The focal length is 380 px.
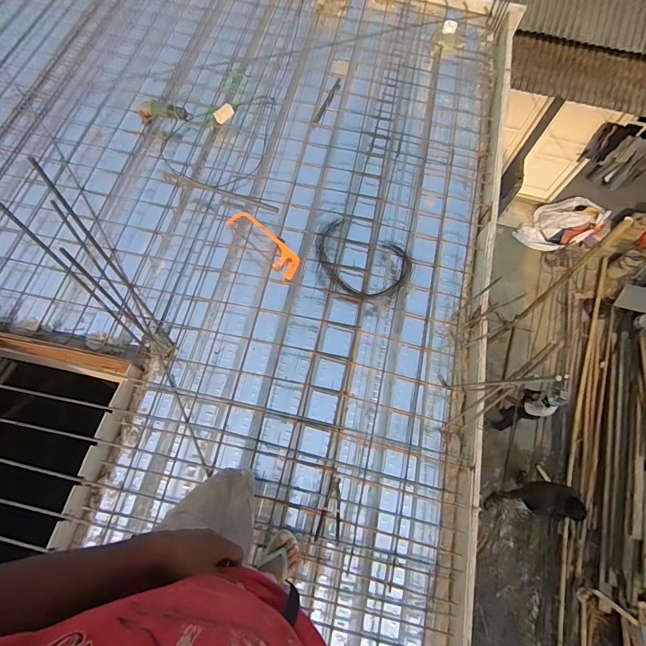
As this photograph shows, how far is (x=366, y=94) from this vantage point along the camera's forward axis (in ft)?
8.057

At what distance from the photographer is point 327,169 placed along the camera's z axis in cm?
213.6

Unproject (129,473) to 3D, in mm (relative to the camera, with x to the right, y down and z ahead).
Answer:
(-756, 587, 1457)

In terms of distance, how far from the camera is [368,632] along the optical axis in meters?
1.311

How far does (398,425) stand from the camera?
5.225 ft

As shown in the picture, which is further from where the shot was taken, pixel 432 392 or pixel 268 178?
pixel 268 178

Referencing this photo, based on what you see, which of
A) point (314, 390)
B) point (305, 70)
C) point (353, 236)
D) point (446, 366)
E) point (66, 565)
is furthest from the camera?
point (305, 70)

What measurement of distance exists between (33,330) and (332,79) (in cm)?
225.2

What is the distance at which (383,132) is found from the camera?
2.282 metres

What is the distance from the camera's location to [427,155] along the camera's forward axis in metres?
2.223

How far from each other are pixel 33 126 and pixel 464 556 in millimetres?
3056

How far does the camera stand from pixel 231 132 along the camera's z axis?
2214 millimetres

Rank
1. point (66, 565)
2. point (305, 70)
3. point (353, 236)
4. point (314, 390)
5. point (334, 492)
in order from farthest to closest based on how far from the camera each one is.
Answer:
point (305, 70) > point (353, 236) > point (314, 390) > point (334, 492) > point (66, 565)

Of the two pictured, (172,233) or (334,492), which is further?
(172,233)

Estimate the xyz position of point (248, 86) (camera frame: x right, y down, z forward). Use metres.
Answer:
(-0.472, -1.503, 2.365)

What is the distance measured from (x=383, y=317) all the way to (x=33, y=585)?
160.2cm

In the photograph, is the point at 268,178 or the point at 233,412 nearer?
the point at 233,412

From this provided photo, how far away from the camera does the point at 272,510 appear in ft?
4.657

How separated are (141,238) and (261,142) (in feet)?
2.947

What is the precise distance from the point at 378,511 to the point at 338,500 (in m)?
0.158

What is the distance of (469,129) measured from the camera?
2372 mm

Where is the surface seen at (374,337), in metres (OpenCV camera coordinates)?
(0.245, 0.070, 1.797)

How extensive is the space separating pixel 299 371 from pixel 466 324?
817 mm
